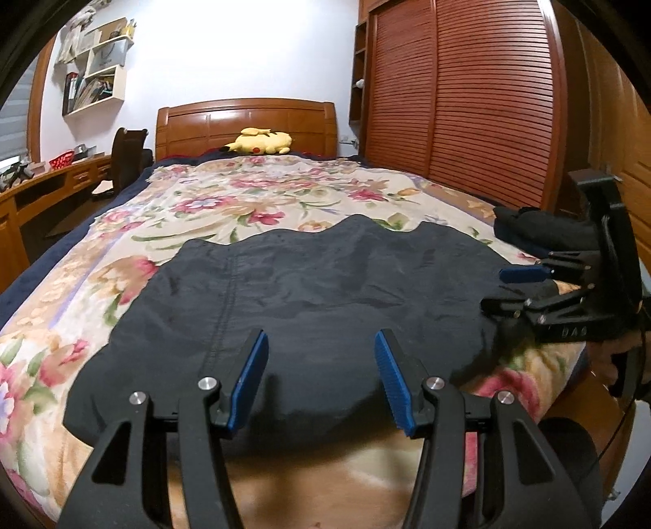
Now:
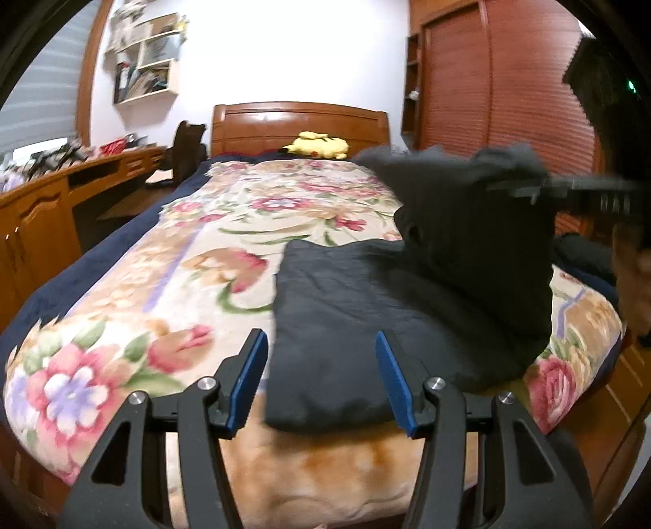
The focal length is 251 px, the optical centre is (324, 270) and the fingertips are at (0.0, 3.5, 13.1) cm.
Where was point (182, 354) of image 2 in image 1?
[61, 368]
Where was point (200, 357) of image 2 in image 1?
[70, 371]
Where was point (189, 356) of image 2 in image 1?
[65, 370]
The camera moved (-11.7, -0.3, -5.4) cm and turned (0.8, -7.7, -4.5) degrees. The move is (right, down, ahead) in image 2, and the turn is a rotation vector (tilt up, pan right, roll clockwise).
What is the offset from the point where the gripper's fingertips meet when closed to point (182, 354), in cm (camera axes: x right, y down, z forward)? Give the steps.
Same point in image 1: (61, 368)
Lens distortion: too large to triangulate
Depth ≈ 22.5 cm
Right of the camera ≈ -15.1 cm
Down from the camera ≈ 8.9 cm
From the fingertips = (right, down, depth) − fingertips = (-15.1, 8.9, 22.5) − (0.0, 3.5, 13.1) = (-15.1, 5.4, 9.4) cm
Is that point where the fingertips would close? no
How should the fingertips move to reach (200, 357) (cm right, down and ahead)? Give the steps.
Same point in image 1: (70, 371)
Lens distortion: too large to triangulate
Depth ≈ 22.4 cm
Right of the camera ≈ -12.7 cm
Down from the camera ≈ 8.9 cm
From the fingertips = (right, down, depth) − fingertips = (-12.7, 8.9, 22.4) − (0.0, 3.5, 13.1) = (-12.7, 5.4, 9.3) cm
Is that point where the fingertips would close? no
